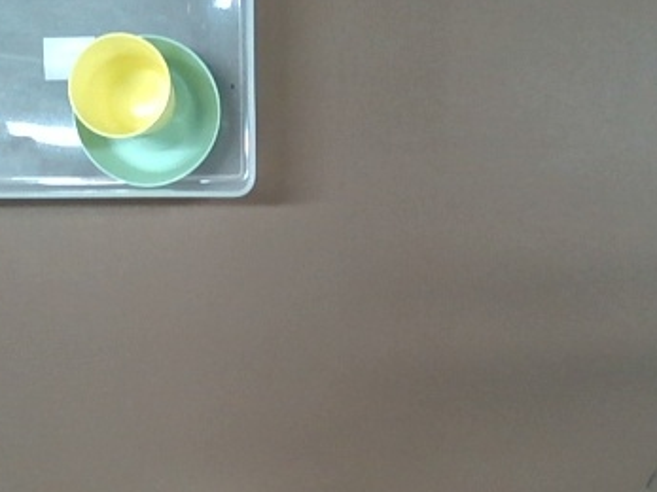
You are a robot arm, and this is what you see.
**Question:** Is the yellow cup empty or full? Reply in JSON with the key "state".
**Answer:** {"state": "empty"}

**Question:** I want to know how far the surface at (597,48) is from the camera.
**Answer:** ~64.5 cm

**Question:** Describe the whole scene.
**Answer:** A shiny grey tray sits in the top left corner on a plain brown surface. On the tray, a yellow cup rests in or on a round, pale green dish, with a small white patch beside it. The rest of the surface is almost entirely bare.

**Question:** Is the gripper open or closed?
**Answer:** Can't tell; the gripper isn't clearly in view.

